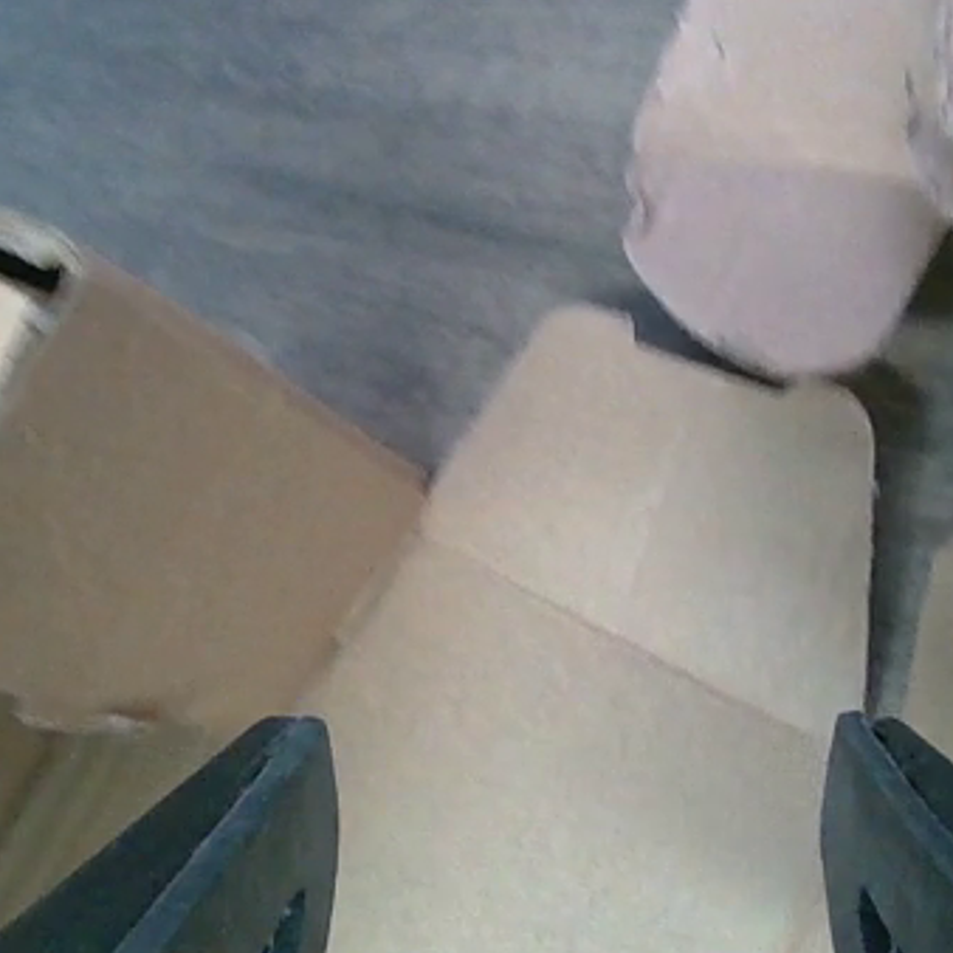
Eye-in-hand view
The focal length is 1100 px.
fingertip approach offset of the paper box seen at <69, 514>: 0.04 m
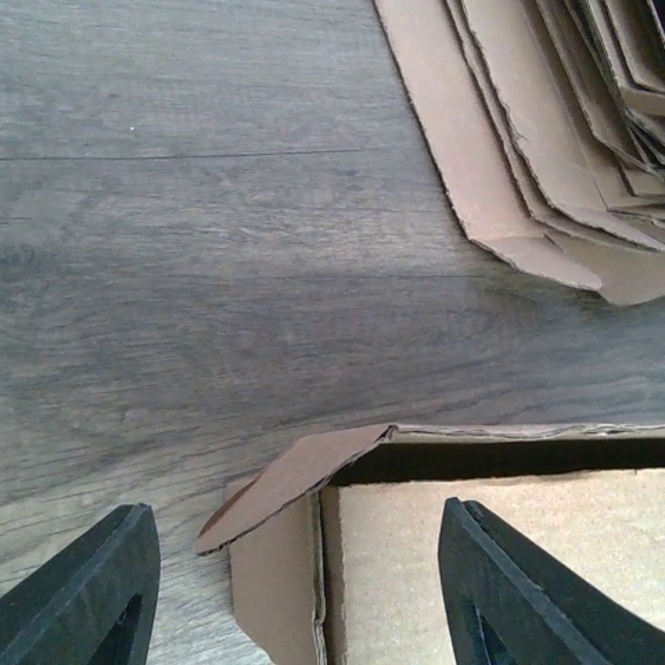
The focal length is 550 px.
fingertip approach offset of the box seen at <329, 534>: 0.02 m
